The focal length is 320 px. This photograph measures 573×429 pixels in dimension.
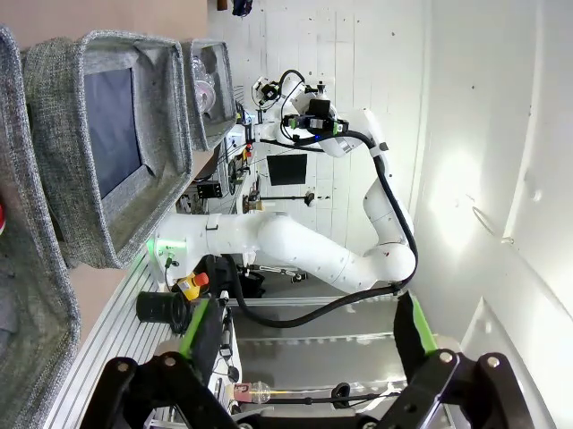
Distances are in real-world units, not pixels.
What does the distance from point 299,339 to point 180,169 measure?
3.08 m

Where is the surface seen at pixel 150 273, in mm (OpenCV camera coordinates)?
(-374, 144, 810)

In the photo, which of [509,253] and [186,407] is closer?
[186,407]

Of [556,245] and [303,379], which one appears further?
[303,379]

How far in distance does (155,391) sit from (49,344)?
16.1 centimetres

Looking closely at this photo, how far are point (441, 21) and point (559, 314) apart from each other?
2730 mm

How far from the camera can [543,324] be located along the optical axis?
4.751ft

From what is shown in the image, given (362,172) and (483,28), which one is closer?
(483,28)

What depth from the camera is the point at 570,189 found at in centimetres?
128.2

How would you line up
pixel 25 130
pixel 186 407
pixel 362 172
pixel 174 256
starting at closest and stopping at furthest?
pixel 186 407 → pixel 25 130 → pixel 174 256 → pixel 362 172

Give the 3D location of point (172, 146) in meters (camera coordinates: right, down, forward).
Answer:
(-0.189, -0.118, 0.489)

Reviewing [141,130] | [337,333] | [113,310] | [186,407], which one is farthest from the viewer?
[337,333]

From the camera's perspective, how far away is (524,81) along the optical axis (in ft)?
5.06

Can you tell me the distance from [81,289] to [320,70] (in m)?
3.35

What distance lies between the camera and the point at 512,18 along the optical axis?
58.21 inches

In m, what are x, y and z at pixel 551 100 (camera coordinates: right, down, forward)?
(1.503, -0.686, 1.339)

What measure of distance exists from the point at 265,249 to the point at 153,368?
69.6 centimetres

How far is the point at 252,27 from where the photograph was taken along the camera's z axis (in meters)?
2.98

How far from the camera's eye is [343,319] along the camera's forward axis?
3.47m

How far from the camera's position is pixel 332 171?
361.1 cm

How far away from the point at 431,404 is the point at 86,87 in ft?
1.34

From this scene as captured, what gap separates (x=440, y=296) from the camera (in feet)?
9.45

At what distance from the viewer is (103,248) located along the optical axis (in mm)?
251
